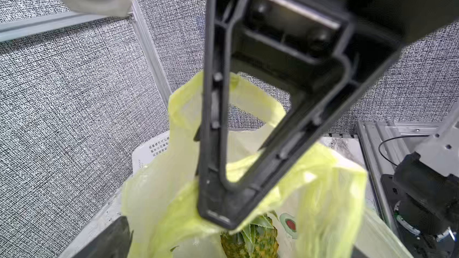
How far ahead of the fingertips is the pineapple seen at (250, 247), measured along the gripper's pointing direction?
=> Still 102 millimetres.
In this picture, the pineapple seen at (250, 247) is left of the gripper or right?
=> Looks like right.
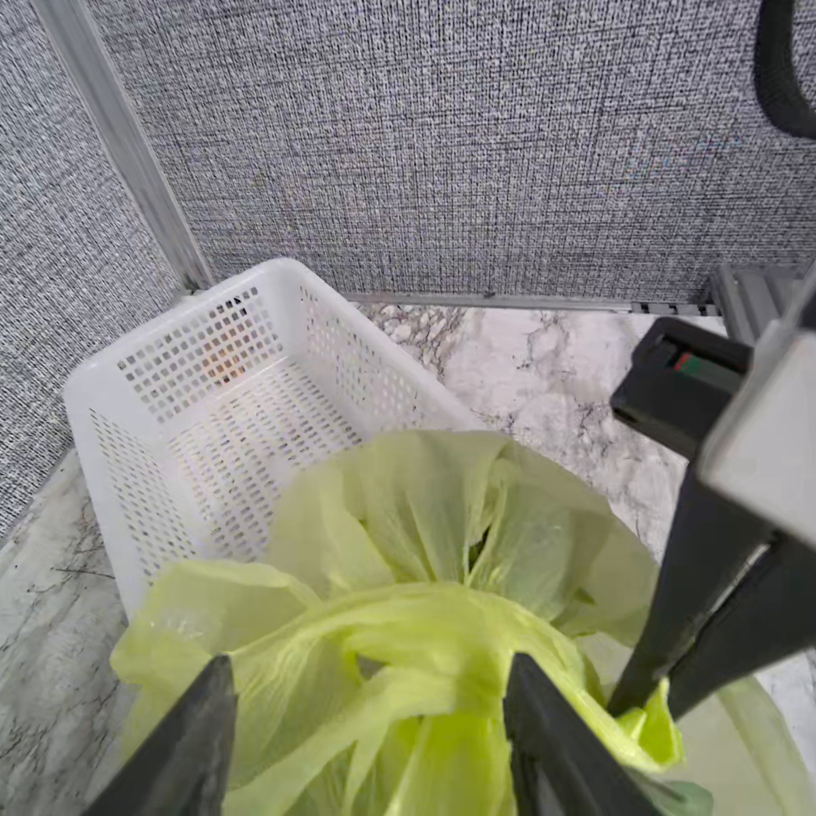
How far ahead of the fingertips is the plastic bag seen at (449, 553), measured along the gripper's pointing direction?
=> Still 66 millimetres.
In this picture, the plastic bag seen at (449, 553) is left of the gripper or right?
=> Looks like right.
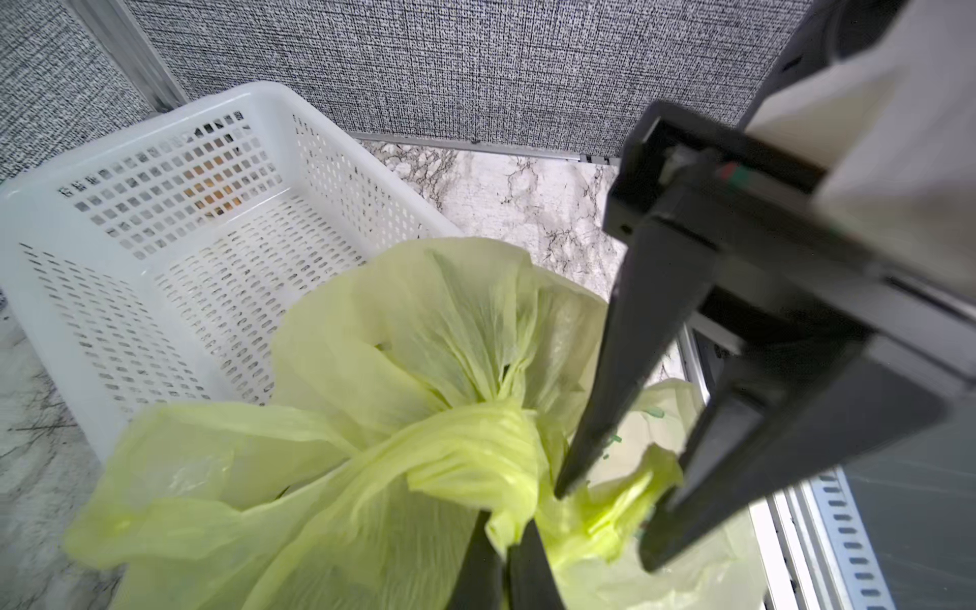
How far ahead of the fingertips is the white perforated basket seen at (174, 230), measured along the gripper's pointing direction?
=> Still 292 millimetres.
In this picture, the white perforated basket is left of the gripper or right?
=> Looks like left.
